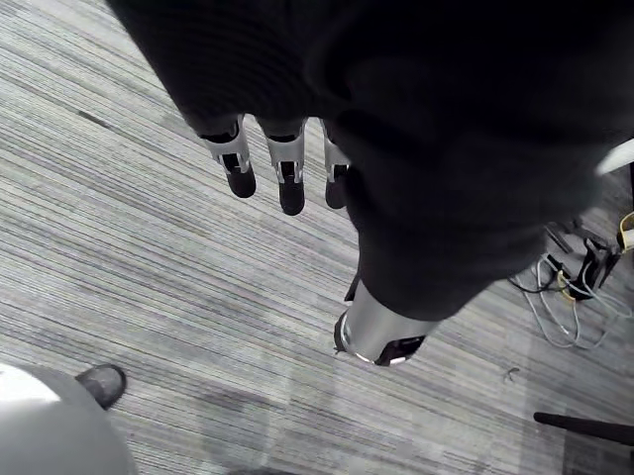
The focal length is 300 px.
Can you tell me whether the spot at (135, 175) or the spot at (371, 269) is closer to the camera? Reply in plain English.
Looks like the spot at (371, 269).
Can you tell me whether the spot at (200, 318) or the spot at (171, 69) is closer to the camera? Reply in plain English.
Looks like the spot at (171, 69).
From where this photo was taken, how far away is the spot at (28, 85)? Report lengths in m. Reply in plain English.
Maybe 0.550 metres.
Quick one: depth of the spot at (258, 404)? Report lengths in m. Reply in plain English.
Roughly 0.569 metres from the viewpoint.
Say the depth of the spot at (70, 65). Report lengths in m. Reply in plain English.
Its depth is about 0.580 metres.
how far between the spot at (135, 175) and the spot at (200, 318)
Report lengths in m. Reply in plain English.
0.303 metres or so.
